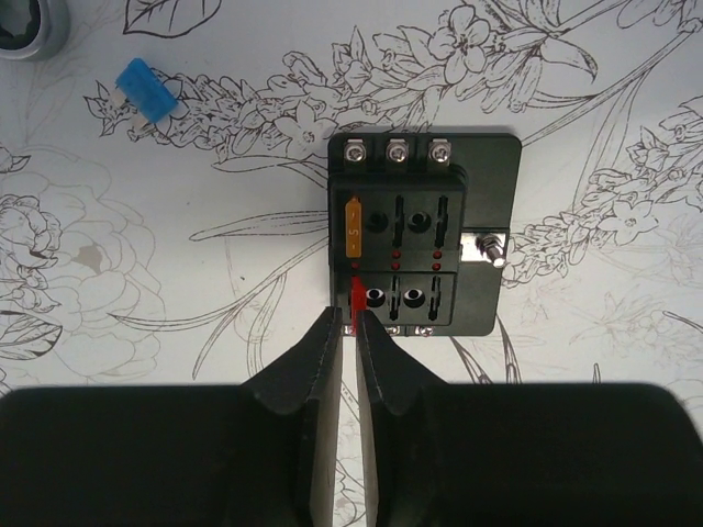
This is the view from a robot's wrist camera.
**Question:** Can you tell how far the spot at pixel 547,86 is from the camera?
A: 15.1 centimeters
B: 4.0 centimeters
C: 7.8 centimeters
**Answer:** A

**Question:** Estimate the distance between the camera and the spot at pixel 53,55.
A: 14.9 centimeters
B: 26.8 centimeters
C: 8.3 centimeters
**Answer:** A

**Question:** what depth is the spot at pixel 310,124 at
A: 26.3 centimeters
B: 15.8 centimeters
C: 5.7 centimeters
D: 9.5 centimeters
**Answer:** B

